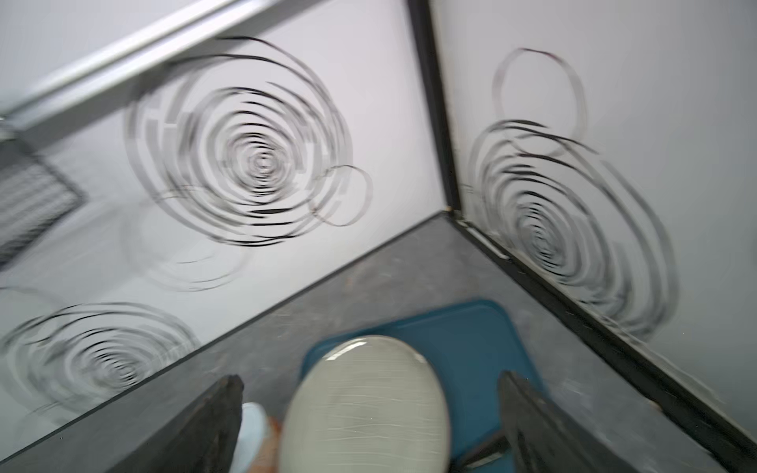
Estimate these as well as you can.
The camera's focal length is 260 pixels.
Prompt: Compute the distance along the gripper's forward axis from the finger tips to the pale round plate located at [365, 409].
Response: about 14.2 cm

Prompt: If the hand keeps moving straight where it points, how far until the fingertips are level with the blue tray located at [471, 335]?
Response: about 19.8 cm

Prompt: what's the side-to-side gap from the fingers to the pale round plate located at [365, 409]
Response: 0.8 cm left

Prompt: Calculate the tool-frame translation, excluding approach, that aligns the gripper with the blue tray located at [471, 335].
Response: 13.2 cm right / 18.0 cm down

